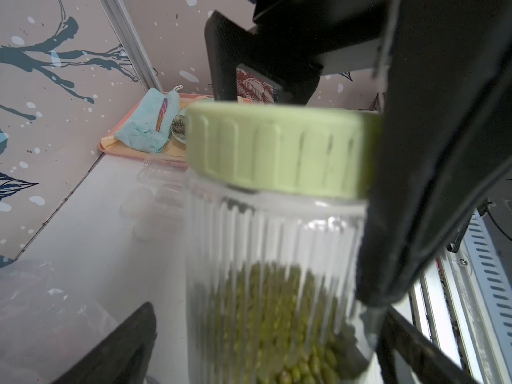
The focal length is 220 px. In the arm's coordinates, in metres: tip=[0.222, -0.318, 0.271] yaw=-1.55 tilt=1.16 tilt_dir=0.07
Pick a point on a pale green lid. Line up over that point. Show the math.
Pale green lid: at (279, 146)
Spot straight below the gripper: (282, 356)
Error right in the image ≈ 0.013 m
Error up in the image ≈ 0.012 m
Image right, in the arm's axes = (cos(yaw), sin(yaw)) = (cos(-1.55), sin(-1.55)) = (0.021, -1.000)
Image up, in the arm's axes = (-sin(yaw), cos(yaw)) = (1.000, 0.021)
Move = error right × image right + error up × image up = 0.013 × (0.021, -1.000) + 0.012 × (1.000, 0.021) = (0.012, -0.013) m
Goal = tip + move = (0.222, -0.318) + (0.012, -0.013) = (0.234, -0.331) m
Length of the move = √(0.012² + (-0.013)²) = 0.018 m
Already lined up (within 0.02 m)? 0.018 < 0.02, so yes
